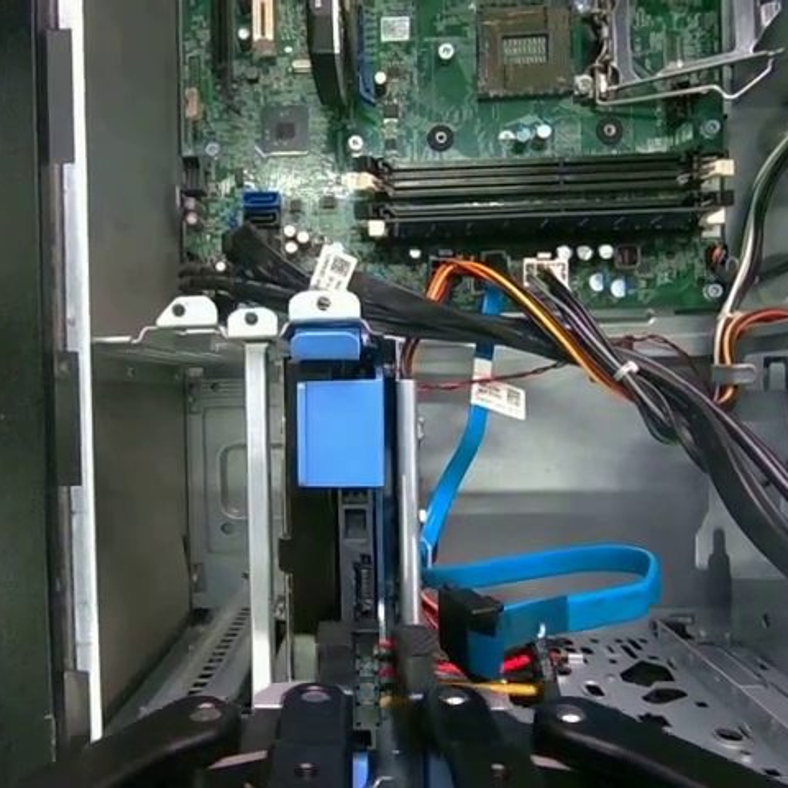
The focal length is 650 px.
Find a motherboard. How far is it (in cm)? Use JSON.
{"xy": [407, 132], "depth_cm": 29.8}
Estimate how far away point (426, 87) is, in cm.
29.7
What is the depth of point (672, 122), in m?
0.287
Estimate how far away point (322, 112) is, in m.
0.300
